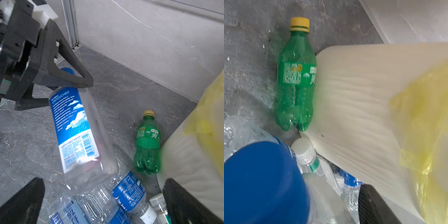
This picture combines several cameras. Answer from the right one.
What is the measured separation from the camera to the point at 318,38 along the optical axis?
375 mm

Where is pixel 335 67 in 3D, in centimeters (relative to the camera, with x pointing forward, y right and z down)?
(33.3, -0.3, -7.2)

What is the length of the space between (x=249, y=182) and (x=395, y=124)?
0.214m

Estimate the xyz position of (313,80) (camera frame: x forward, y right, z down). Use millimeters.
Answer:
(301, -36, -46)

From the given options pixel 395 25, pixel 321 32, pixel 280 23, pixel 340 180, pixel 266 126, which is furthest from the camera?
pixel 395 25

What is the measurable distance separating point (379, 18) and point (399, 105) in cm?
38.1

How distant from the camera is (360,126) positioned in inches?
11.23

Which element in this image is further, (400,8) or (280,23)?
(400,8)

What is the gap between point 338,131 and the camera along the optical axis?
12.25 inches

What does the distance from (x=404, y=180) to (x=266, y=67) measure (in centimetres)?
23.2

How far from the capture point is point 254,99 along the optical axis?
0.950ft

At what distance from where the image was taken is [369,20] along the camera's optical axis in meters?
0.518

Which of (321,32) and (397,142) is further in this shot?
(321,32)

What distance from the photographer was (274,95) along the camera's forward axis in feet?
1.045

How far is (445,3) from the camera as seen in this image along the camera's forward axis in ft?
1.487

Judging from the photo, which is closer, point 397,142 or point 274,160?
point 274,160

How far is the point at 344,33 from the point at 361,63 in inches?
6.39

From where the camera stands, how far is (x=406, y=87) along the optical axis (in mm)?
256

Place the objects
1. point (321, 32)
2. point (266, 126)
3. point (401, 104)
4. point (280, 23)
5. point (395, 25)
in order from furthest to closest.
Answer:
point (395, 25)
point (321, 32)
point (266, 126)
point (280, 23)
point (401, 104)

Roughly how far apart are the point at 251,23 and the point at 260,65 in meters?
0.059

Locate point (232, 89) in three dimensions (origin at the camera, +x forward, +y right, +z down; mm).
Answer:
(257, -143, -29)

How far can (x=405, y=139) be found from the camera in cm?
23.8

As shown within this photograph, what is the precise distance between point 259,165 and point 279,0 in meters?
0.289
